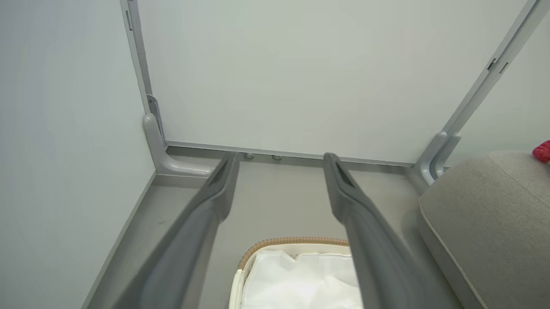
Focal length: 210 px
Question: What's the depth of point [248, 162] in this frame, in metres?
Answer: 0.799 metres

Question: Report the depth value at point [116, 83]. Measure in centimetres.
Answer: 37.4 centimetres

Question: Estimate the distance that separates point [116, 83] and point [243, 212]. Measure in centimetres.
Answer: 44.5 centimetres

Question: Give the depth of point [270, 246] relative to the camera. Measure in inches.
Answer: 16.2 inches

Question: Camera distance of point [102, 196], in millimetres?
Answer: 368 millimetres

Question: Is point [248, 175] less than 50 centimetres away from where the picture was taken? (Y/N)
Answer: N

